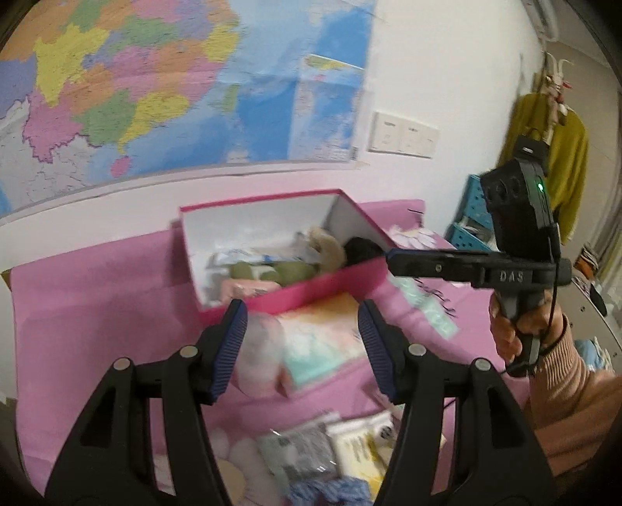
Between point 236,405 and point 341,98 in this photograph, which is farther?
point 341,98

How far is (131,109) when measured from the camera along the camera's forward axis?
217 millimetres

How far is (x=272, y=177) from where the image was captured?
392mm

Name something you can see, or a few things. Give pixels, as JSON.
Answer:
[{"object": "pink-covered counter", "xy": [97, 296]}]

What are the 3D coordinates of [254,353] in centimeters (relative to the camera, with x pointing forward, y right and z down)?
(17.0, -3.7, 8.5)

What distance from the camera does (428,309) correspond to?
35.4 centimetres

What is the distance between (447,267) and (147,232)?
0.405 metres

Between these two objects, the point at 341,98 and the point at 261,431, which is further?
the point at 341,98

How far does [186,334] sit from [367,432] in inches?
9.63

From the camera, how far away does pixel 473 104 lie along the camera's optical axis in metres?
0.516

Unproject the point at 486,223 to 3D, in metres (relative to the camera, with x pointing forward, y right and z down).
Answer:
(0.715, 0.707, -0.080)

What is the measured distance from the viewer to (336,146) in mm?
413

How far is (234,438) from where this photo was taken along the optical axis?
17.6 cm

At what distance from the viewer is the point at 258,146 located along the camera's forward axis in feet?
1.139

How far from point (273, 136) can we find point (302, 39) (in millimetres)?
171

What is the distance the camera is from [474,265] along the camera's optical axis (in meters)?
0.128

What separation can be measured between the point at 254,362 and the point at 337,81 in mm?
413

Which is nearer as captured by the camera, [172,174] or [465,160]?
[172,174]
